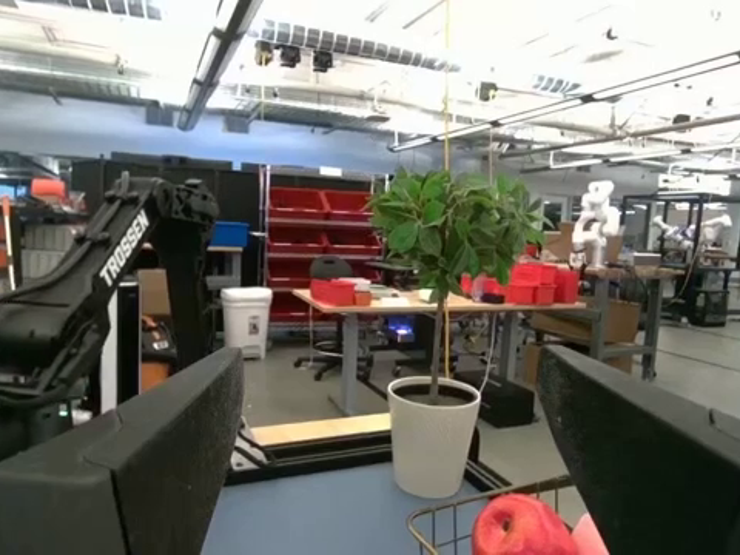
Advance the TCP 100 mm along its approach direction: would it remain short of the red apple at (518, 529)?
a. No
b. Yes
Answer: b
How much do the fingers need to go left or right to get in line with the red apple at (518, 529)?
a. 130 mm to the right
b. 130 mm to the left
Answer: a
Where is the red apple at (518, 529) vertically relative to where my hand is pointing, in the wrist camera image?
a. 267 mm up
b. 267 mm down
Answer: b
